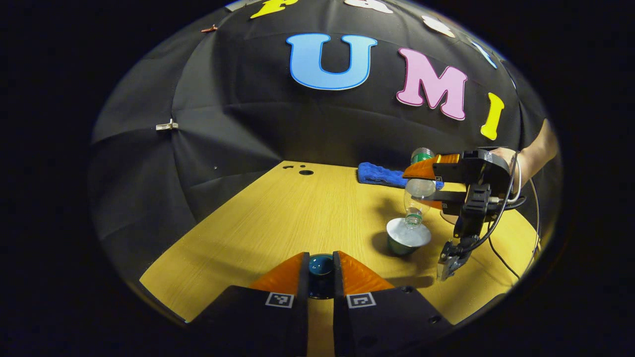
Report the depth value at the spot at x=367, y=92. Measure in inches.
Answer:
18.3
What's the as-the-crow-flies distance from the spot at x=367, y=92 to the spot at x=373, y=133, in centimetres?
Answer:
18.0
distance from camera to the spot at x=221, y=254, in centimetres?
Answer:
19.4
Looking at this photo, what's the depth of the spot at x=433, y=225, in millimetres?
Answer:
288
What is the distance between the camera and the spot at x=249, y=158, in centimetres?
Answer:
63.1
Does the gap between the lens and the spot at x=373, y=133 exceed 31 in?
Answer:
nope
